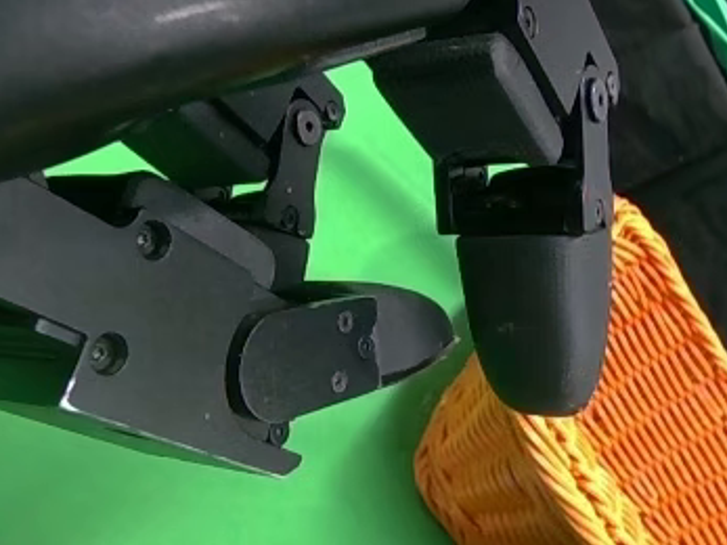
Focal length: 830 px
Judging from the image, how far is the surface at column 679, row 447 from the surface at column 694, row 275? Use a full sentence.
Answer:
The 3D distance between the surface at column 679, row 447 and the surface at column 694, row 275 comes to 45.8cm.
Estimate how far from the lens the surface at column 210, row 531 is. Use a full sentence.
Answer:
In this image, the depth of the surface at column 210, row 531 is roughly 25.7cm.
Measure the straight-line distance from the surface at column 346, row 149 to the surface at column 669, row 518. Use a full sentence.
Answer:
The estimated distance from the surface at column 669, row 518 to the surface at column 346, row 149 is 25.9cm.
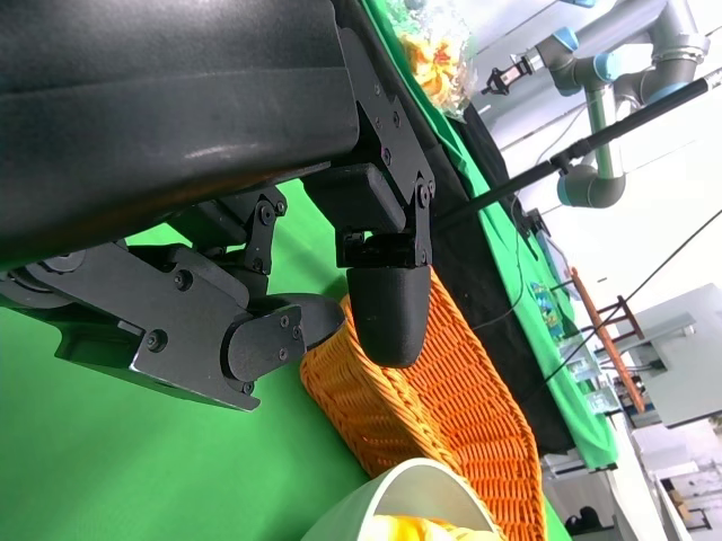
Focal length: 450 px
Judging from the image, how far is the surface at column 207, row 503 from the surface at column 650, row 191? Use a full sentence.
Answer:
The 3D distance between the surface at column 207, row 503 and the surface at column 650, row 191 comes to 208.5cm.
Estimate how far from the lens the surface at column 612, row 284 is. Use a full sentence.
Answer:
In this image, the depth of the surface at column 612, row 284 is roughly 203.0cm.
Measure the straight-line distance from the surface at column 605, row 245 to the surface at column 569, row 56. Use a full sentence.
Answer:
The estimated distance from the surface at column 569, row 56 to the surface at column 605, row 245 is 99.7cm.
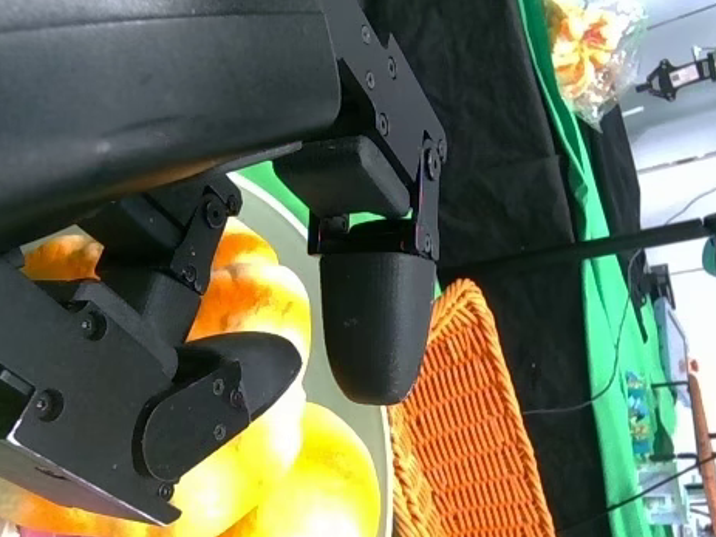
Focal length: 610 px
Judging from the image, how far is the surface at column 548, row 169 from the surface at column 543, row 126? Use a full sentence.
Answer:
The 3D distance between the surface at column 548, row 169 and the surface at column 543, row 126 comes to 5.7cm.
Estimate how far from the lens the surface at column 535, row 345 is. Use a full sentence.
Answer:
In this image, the depth of the surface at column 535, row 345 is roughly 88.9cm.
Measure the straight-line distance from the surface at column 551, row 333 to the surface at column 487, row 14. Use a full sentence.
Answer:
The estimated distance from the surface at column 487, row 14 to the surface at column 551, row 333 is 44.2cm.
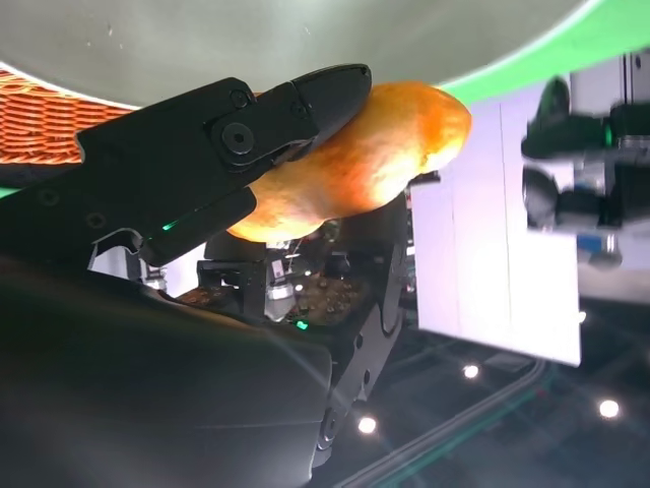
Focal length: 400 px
Judging from the image, how far is the surface at column 65, row 114 from the surface at column 519, row 331? Use a full sentence.
Answer:
The 3D distance between the surface at column 65, row 114 and the surface at column 519, row 331 comes to 231.0cm.
Estimate how far from the lens the surface at column 509, row 272 is. Use a full sentence.
Answer:
In this image, the depth of the surface at column 509, row 272 is roughly 221.7cm.
Measure the straight-line distance from the surface at column 400, row 53 to the surface at column 509, row 272. Use a full sentence.
Answer:
The estimated distance from the surface at column 509, row 272 to the surface at column 400, row 53 is 223.7cm.
